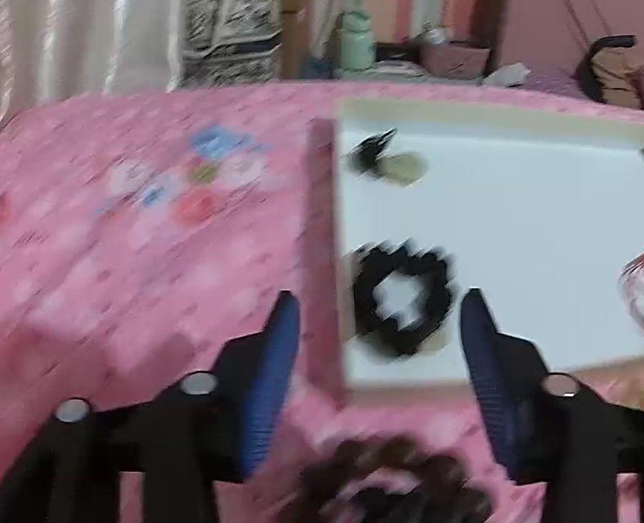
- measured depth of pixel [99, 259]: 23.9 centimeters.
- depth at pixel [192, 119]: 33.9 centimeters.
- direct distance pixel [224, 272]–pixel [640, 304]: 25.4 centimeters.
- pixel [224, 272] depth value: 24.1 centimeters.
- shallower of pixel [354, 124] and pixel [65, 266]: Pixel [65, 266].
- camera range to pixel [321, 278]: 24.3 centimeters.
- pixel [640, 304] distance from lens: 22.6 centimeters.
